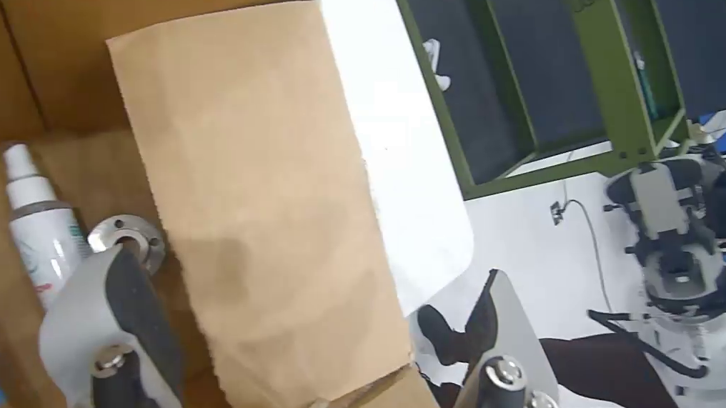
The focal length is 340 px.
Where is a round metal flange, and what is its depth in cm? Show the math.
Position in the image: (123, 228)
Opposite edges: (96, 225), (164, 253)
Span in the image = √((164 − 96)² + (253 − 225)²) = 74 px
Physical span ≈ 5.4 cm
Depth = focal length × physical span / span in the image = 340 × 5.4 / 74 = 24.8 cm
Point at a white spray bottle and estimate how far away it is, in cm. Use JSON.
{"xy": [47, 236], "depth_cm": 22.5}
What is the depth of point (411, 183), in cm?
46.2
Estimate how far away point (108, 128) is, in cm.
27.1
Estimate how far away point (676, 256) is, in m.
0.231
